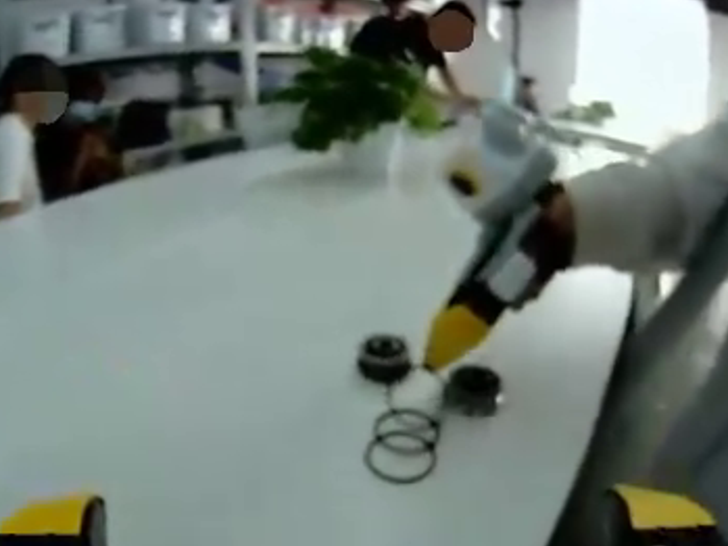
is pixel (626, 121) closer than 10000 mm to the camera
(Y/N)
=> Y.
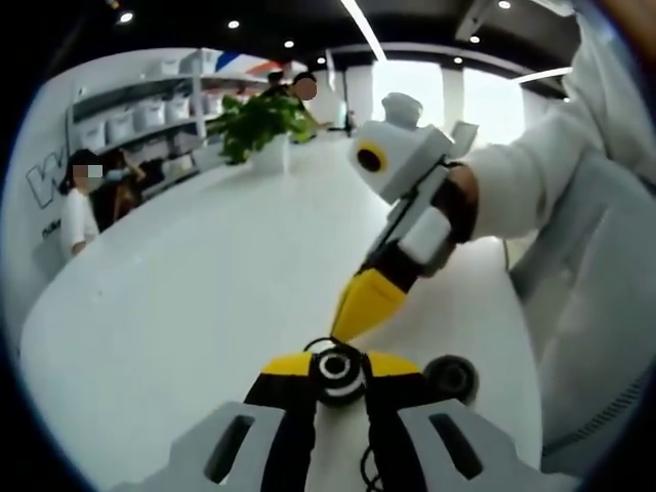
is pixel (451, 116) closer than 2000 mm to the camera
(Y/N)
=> N.
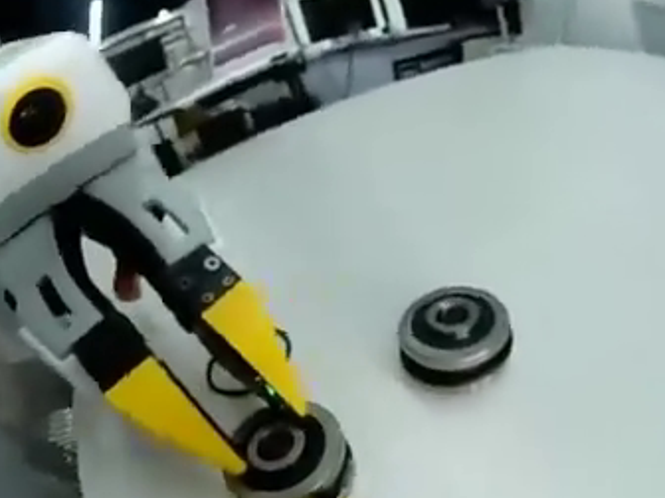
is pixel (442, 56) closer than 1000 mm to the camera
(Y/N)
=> N.
